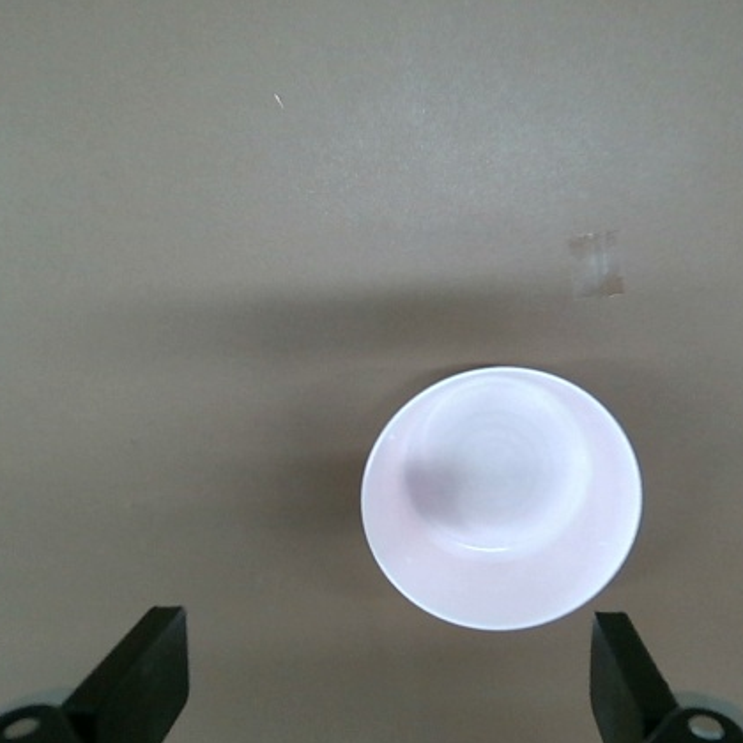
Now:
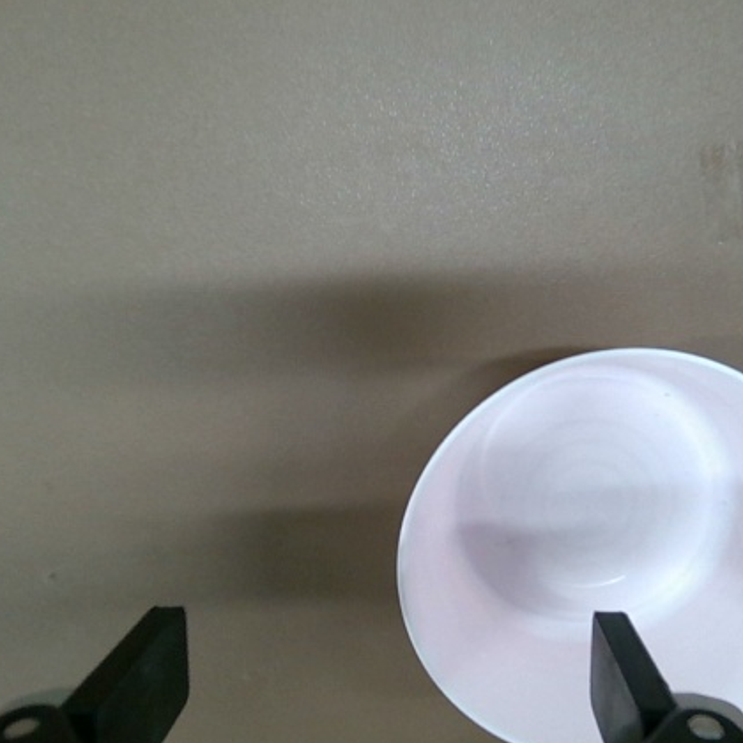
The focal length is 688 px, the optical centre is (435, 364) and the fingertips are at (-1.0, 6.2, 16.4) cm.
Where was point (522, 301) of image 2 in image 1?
[449, 329]
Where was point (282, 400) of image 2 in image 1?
[282, 385]
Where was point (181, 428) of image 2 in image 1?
[216, 402]
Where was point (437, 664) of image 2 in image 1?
[392, 569]
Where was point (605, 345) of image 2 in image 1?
[505, 363]
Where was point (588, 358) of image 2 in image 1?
[493, 370]
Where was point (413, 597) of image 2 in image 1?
[373, 526]
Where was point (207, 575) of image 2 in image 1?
[235, 505]
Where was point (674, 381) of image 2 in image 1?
[550, 390]
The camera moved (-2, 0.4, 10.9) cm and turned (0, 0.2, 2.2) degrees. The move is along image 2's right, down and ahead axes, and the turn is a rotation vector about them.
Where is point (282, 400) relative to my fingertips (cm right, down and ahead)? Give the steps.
In image 1: (282, 385)
Lens distortion: small
With the camera's turn undone = (282, 385) rotated by (0, -0.2, -2.2) degrees = (280, 391)
Parallax in y = 391 − 400 = -9 px, too small to triangulate
Depth by eye ≈ 21.5 cm
Right of the camera = (x − centre x) × depth ÷ focal length = (282 − 435) × 21.5 ÷ 688 = -4.8 cm
Down from the camera = (y − centre y) × depth ÷ focal length = (400 − 364) × 21.5 ÷ 688 = 1.1 cm
From the fingertips = (right, down, depth) − fingertips = (-4.8, 1.1, 21.5) − (-1.0, 6.2, 16.4) = (-3.8, -5.1, 5.1) cm
Would closing now pinch that exact spot? no
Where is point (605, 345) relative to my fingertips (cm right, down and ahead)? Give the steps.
In image 1: (505, 363)
Lens distortion: small
With the camera's turn undone = (505, 363) rotated by (0, -0.2, -2.2) degrees = (502, 360)
Parallax in x = 502 − 605 = -103 px
Pixels from centre = 502 − 435 = 67 px
Depth = (focal length × move right − pixels from centre × move ahead) ÷ parallax = (688 × (-2) − 67 × 10.9) ÷ (-103) = (-1376 − 730.3) ÷ (-103) = -2106.3 ÷ (-103) = 20.4 cm
Right of the camera = (x − centre x) × depth ÷ focal length = (605 − 435) × 20.4 ÷ 688 = 5.0 cm
Down from the camera = (y − centre y) × depth ÷ focal length = (345 − 364) × 20.4 ÷ 688 = -0.6 cm
From the fingertips = (right, down, depth) − fingertips = (5.0, -0.6, 20.4) − (-1.0, 6.2, 16.4) = (6.0, -6.8, 4.0) cm
Would closing now pinch that exact spot? no
